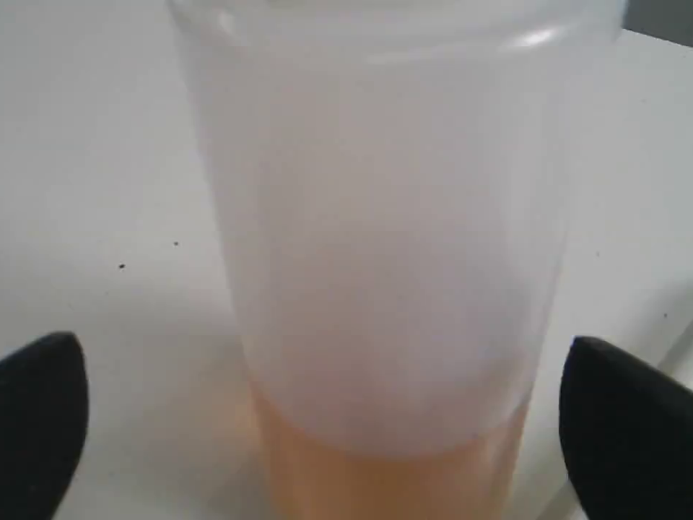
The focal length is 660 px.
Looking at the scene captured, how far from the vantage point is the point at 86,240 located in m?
0.274

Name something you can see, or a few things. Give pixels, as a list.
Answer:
- amber liquid (359, 477)

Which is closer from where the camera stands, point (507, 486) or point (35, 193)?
point (507, 486)

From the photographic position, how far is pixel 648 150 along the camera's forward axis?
1.031ft

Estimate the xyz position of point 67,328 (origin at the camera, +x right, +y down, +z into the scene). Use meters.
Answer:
(-0.101, 0.025, 0.238)

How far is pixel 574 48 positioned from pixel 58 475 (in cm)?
38.0

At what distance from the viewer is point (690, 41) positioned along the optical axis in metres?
0.984

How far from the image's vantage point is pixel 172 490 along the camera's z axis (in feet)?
0.633

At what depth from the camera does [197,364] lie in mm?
225

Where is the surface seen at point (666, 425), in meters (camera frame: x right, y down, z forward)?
(0.042, 0.022, 0.091)

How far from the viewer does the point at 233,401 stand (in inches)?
8.45

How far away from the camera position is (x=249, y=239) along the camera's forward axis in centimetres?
27.2

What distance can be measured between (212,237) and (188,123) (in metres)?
0.096

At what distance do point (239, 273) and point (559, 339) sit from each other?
0.120 meters

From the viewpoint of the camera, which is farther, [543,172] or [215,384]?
[543,172]

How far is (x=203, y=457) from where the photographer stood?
0.200 metres

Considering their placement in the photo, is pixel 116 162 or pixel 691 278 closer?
pixel 691 278

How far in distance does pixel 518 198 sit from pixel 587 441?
19.3cm
